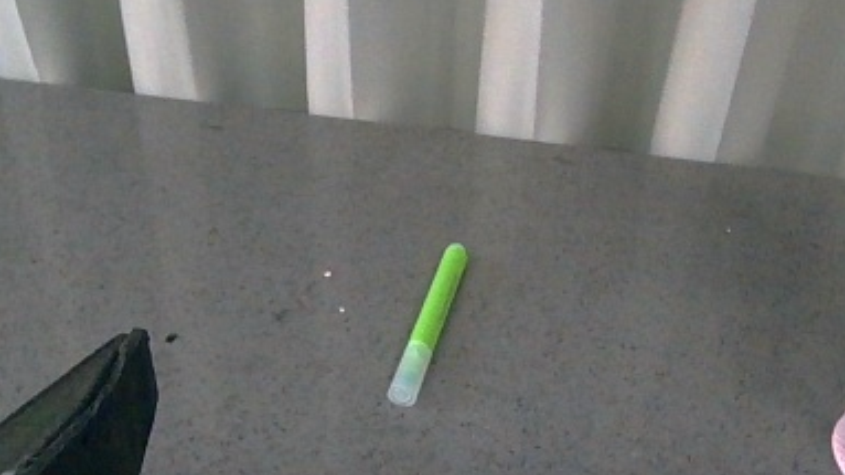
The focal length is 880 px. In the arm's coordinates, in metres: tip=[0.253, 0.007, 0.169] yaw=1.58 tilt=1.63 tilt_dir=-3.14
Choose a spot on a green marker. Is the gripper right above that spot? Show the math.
Green marker: pixel (409, 376)
Spot straight below the gripper: below the picture
Error right in the picture ≈ -0.007 m
Error up in the picture ≈ 0.298 m
Picture right, in the arm's axes = (cos(yaw), sin(yaw)) = (cos(1.58), sin(1.58)) = (-0.009, 1.000)
Picture up, in the arm's axes = (-sin(yaw), cos(yaw)) = (-1.000, -0.009)
Move = error right * picture right + error up * picture up = -0.007 * (-0.009, 1.000) + 0.298 * (-1.000, -0.009) = (-0.298, -0.010) m
Target = tip + move = (0.253, 0.007) + (-0.298, -0.010) = (-0.045, -0.003) m
Length of the move = sqrt((-0.298)^2 + (-0.010)^2) = 0.298 m
Lined up (within 0.02 m)? 0.298 >= 0.02, so no
